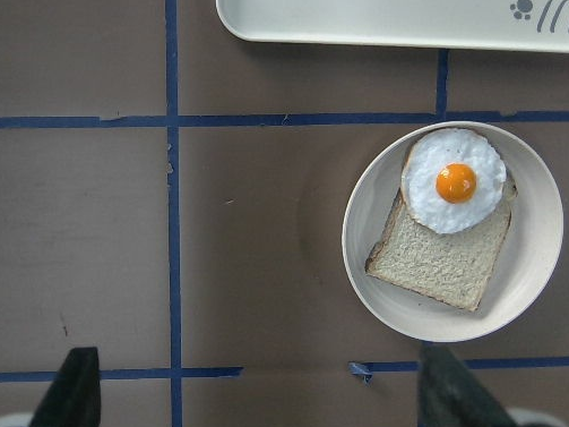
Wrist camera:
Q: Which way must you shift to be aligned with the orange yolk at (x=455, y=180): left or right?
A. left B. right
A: B
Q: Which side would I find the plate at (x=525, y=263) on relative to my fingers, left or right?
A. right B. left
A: A
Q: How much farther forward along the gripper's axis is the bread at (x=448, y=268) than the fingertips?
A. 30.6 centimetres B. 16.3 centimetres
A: A
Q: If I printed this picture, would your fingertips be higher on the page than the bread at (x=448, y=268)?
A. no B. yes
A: A
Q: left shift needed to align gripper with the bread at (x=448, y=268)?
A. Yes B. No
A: B
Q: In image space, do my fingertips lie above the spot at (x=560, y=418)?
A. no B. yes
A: B
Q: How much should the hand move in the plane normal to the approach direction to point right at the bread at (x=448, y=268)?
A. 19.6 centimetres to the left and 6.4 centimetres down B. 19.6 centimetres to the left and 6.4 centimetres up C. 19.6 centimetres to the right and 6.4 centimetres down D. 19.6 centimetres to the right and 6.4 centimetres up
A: C
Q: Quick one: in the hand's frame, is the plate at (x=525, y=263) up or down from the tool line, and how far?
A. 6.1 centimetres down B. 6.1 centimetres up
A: A
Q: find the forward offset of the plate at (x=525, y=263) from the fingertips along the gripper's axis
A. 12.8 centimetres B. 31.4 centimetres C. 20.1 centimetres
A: B
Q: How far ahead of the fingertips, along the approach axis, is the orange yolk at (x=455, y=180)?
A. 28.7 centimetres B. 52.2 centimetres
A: A
